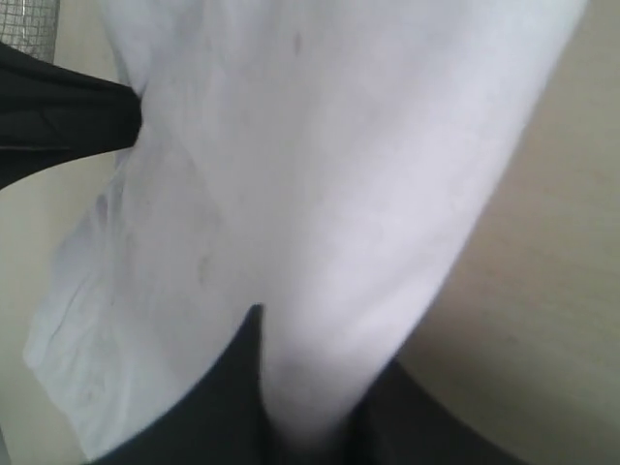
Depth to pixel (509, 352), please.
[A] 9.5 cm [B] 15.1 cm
[A]
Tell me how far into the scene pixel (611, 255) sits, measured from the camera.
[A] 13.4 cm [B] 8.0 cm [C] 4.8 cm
[B]
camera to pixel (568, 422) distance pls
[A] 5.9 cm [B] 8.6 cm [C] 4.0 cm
[B]
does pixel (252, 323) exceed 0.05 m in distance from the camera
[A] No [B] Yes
[B]
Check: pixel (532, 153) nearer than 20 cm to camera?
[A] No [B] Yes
[B]
